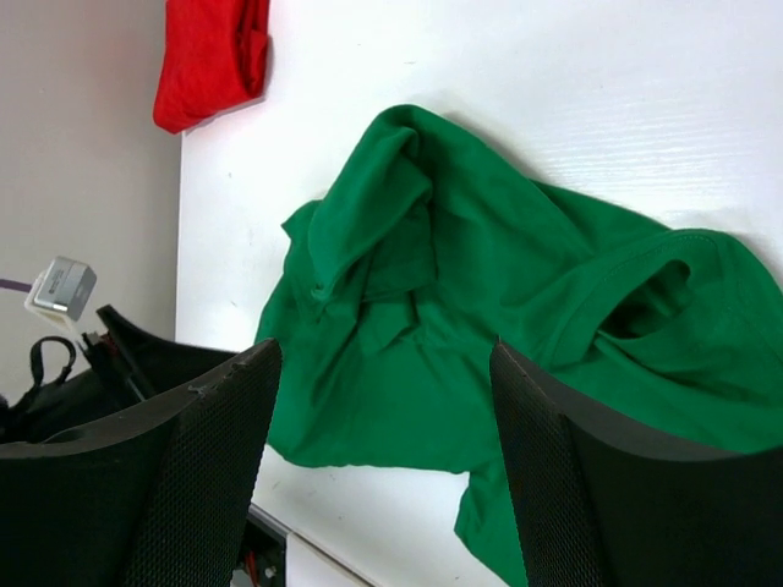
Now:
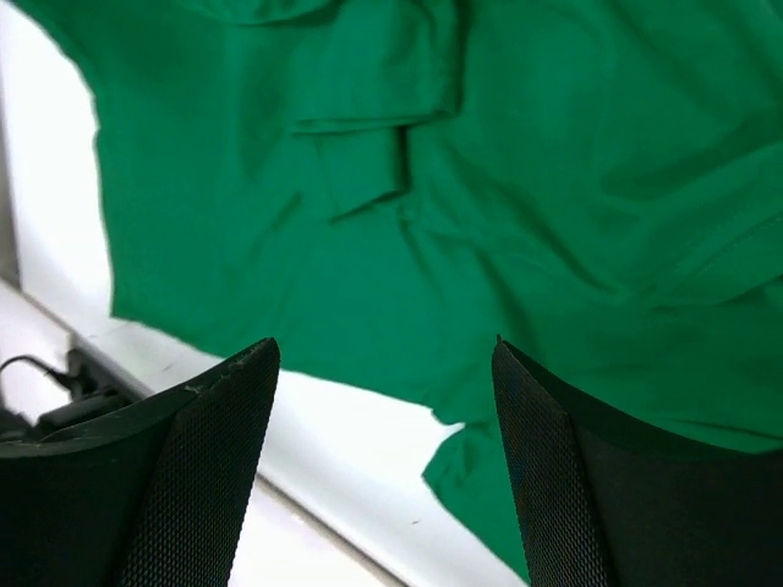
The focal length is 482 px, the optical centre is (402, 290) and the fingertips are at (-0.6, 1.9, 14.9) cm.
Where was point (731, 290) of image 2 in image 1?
[579, 351]
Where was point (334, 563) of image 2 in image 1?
out of view
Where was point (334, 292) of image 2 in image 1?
[384, 400]
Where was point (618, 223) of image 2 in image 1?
[513, 321]
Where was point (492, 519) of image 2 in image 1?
[504, 554]
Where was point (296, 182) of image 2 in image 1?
[357, 335]
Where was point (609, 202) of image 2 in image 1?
[508, 311]
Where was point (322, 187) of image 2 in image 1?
[371, 333]
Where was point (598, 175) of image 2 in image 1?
[503, 298]
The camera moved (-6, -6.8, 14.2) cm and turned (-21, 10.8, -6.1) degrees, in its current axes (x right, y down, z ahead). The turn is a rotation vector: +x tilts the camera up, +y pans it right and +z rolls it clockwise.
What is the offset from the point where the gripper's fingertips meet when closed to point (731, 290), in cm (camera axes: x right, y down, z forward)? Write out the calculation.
In image 1: (579, 351)
Lens distortion: small
Without the rotation = (579, 351) rotated by (21, -10.8, 6.1) degrees = (485, 186)
Shift in x = 485 - 731 = -246 px
Pixels from centre = 485 - 402 = 83 px
Depth = (focal length * move right - pixels from centre * move ahead) / shift = (482 * (-6) - 83 * 14.2) / (-246) = (-2892 - 1178.6) / (-246) = -4070.6 / (-246) = 16.5 cm
Right of the camera = (x - centre x) * depth / focal length = (731 - 402) * 16.5 / 482 = 11.3 cm
Down from the camera = (y - centre y) * depth / focal length = (290 - 290) * 16.5 / 482 = 0.0 cm
Offset = (right, down, depth) - fingertips = (11.3, 0.0, 16.5) - (-0.6, 1.9, 14.9) = (11.9, -1.9, 1.6) cm
Between the fingers? no
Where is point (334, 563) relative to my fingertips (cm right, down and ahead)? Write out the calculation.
In image 1: out of view, so can't triangulate
Depth ≈ 34.4 cm
Right of the camera ≈ -4.9 cm
Down from the camera ≈ 19.7 cm
Offset = (right, down, depth) - fingertips = (-4.9, 19.7, 34.4) - (-0.6, 1.9, 14.9) = (-4.3, 17.8, 19.5) cm
Between the fingers? no
